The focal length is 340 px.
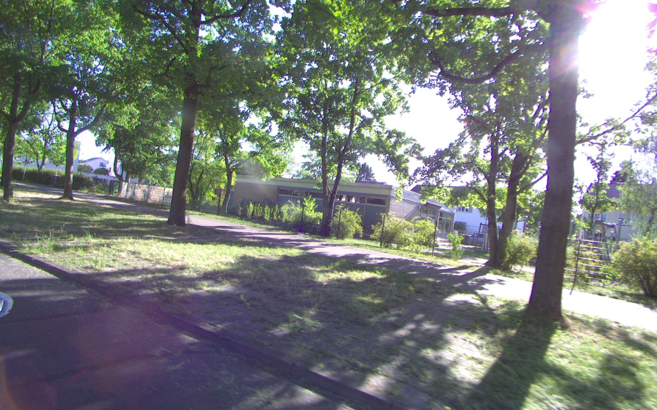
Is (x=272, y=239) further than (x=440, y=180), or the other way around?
(x=440, y=180)

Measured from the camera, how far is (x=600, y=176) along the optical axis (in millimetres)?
30164

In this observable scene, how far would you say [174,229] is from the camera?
12080 millimetres

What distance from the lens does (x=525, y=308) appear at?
20.2 ft

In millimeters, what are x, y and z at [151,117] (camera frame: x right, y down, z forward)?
(-14363, -7481, 27123)

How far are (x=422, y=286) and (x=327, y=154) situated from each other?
14.1 meters

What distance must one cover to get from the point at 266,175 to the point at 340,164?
326 inches

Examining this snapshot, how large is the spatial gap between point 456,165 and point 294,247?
28.6 ft

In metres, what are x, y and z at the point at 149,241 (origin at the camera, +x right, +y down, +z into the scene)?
(-5.22, 0.74, 9.73)

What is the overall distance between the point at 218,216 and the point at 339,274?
55.3 feet

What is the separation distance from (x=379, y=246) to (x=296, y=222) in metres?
5.18

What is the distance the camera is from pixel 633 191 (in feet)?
89.3

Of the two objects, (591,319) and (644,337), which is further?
(591,319)

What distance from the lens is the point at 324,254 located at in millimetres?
11543

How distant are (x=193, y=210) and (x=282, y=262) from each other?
19167 millimetres

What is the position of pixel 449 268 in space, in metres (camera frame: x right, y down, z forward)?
(4.18, 1.82, 11.77)

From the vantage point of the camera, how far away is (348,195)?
25.9m

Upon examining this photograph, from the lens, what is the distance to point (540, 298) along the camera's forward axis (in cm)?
577

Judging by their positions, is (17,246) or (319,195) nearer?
(17,246)

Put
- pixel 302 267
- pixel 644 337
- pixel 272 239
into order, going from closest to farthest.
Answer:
pixel 644 337 < pixel 302 267 < pixel 272 239

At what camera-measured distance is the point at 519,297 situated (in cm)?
800

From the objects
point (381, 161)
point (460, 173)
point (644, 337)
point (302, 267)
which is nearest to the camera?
point (644, 337)

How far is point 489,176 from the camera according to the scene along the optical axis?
50.8ft
